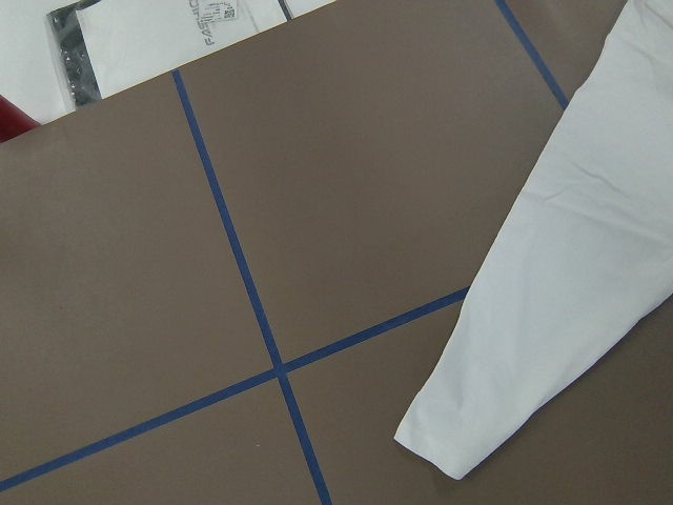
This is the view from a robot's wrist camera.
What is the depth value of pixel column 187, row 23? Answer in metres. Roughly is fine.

It's roughly 0.75 metres from the lens.

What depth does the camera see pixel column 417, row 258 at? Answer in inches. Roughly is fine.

21 inches from the camera.

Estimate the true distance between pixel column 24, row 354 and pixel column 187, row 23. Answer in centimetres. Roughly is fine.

Close to 53 centimetres.

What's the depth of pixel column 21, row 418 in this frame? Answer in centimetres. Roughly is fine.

Roughly 52 centimetres.

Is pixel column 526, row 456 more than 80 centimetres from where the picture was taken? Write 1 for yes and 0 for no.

0

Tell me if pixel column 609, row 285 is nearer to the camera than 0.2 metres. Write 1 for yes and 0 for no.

0

